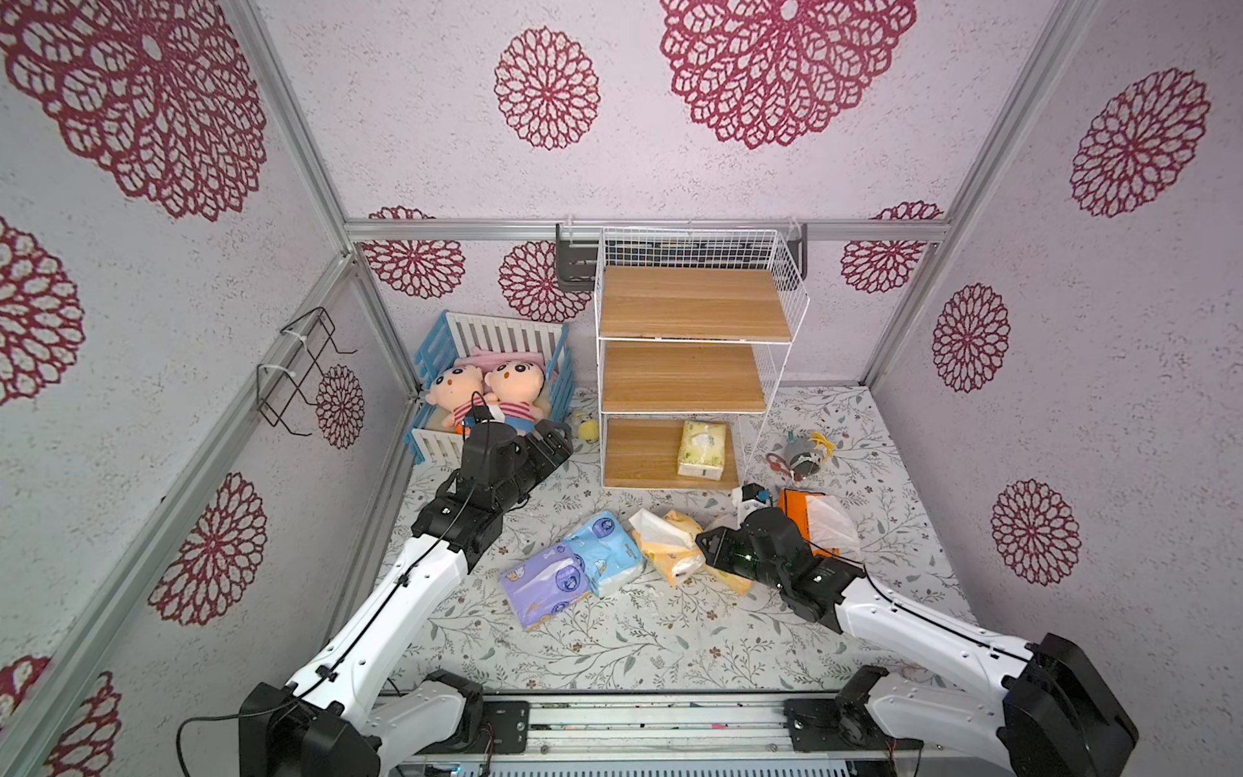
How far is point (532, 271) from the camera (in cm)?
104.3
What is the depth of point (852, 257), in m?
1.03
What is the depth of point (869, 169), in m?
0.89
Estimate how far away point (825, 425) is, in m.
1.16
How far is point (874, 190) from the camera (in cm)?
91.8
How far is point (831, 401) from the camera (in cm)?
121.5
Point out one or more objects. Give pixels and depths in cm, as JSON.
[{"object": "white wire three-tier shelf", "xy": [694, 327], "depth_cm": 74.0}]
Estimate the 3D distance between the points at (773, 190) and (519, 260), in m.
0.53
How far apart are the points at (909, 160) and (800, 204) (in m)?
0.20
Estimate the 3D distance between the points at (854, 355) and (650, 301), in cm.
68.4
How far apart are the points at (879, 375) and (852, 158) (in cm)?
55.9
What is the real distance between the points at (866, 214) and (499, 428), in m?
0.85
